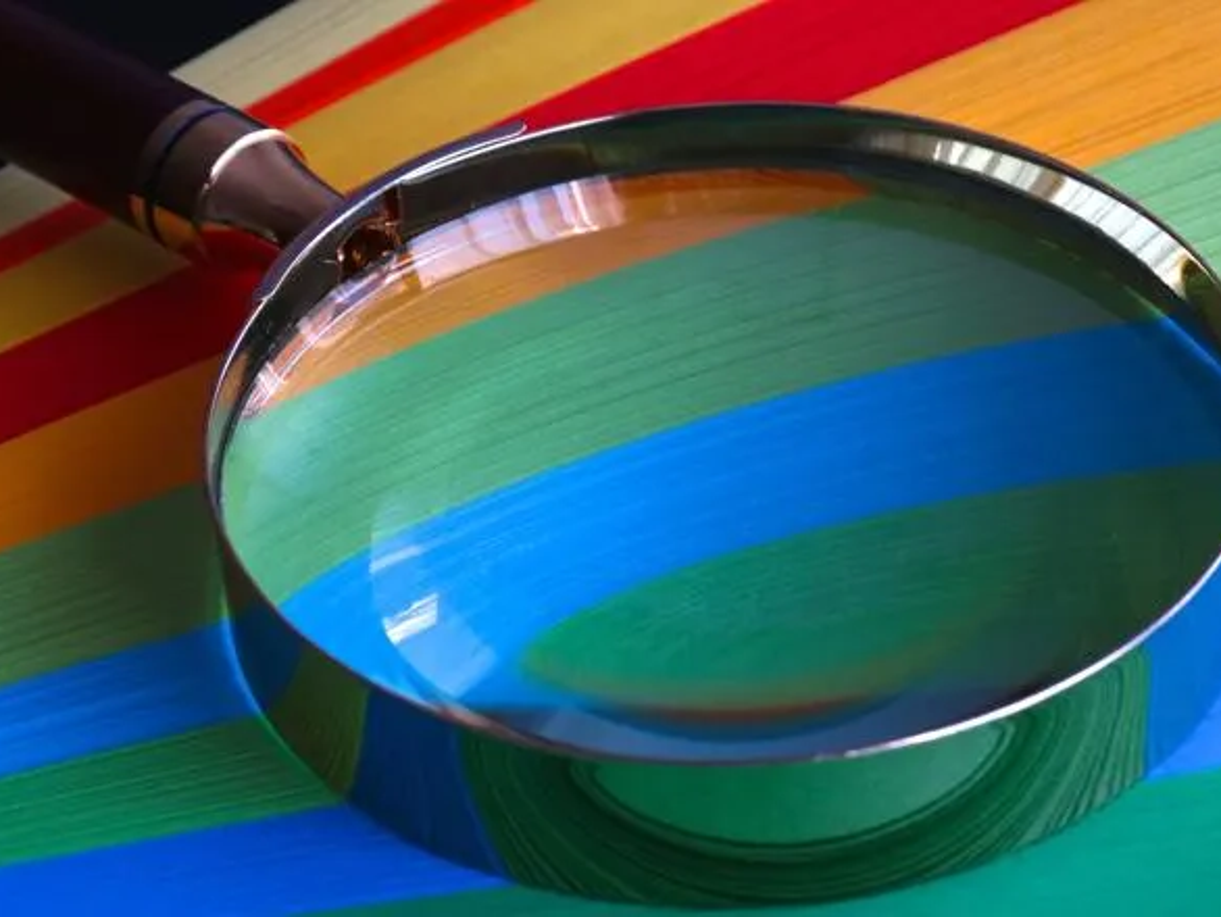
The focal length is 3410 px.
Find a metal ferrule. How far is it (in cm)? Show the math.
Location: (223, 186)
Opposite edges: (140, 169), (332, 209)
Apparent size = √((332 - 140)² + (209 - 169)²) = 196 px
Actual size ≈ 1.5 cm
Distance = focal length · actual size / apparent size = 3410 · 1.5 / 196 = 26.1 cm
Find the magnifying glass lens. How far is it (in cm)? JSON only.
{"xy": [738, 461], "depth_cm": 24.2}
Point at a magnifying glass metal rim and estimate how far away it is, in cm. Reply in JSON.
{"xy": [694, 153], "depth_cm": 26.1}
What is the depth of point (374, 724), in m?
0.214
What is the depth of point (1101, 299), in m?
0.249
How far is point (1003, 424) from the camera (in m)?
0.242
